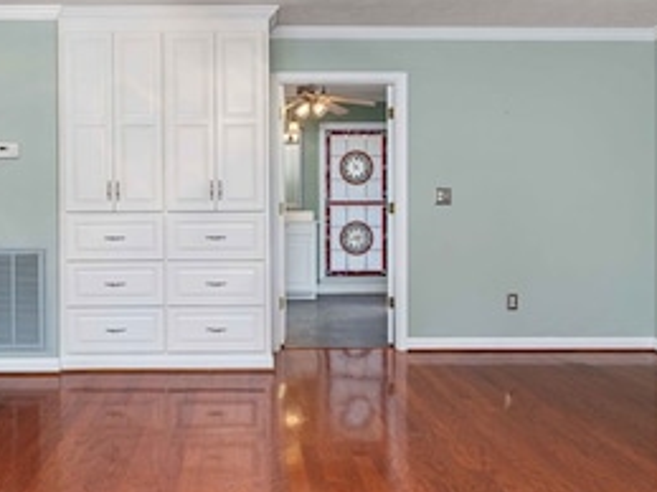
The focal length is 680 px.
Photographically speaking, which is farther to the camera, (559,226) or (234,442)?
(559,226)

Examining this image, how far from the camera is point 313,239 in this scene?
777 cm

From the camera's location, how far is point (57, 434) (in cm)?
322

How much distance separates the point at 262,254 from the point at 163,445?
65.1 inches

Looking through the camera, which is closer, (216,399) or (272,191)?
(216,399)

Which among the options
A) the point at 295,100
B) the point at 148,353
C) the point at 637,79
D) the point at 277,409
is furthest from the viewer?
the point at 295,100

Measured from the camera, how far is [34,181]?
14.0ft

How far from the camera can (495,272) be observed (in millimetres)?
5246

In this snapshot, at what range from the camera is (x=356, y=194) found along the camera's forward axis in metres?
8.32

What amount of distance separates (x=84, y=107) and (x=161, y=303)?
1.38m

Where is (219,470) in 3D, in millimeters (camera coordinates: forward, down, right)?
(2851, 922, -470)

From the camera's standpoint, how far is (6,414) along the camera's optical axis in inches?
138

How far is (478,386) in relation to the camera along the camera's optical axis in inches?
169

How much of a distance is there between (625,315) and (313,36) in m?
3.06

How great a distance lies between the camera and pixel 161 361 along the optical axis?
4.46 m

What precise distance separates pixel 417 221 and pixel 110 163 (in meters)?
2.25

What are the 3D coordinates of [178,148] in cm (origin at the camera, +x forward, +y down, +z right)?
(438, -65, -101)

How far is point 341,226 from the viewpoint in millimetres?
8308

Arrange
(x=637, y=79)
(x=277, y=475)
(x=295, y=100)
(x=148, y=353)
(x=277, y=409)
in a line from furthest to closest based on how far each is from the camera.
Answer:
(x=295, y=100) > (x=637, y=79) > (x=148, y=353) > (x=277, y=409) > (x=277, y=475)

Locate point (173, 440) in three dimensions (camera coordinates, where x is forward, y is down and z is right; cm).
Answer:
(319, 90, -74)

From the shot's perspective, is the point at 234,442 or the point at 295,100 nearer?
the point at 234,442

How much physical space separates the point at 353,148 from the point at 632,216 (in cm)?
366

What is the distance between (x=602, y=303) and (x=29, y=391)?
403 centimetres
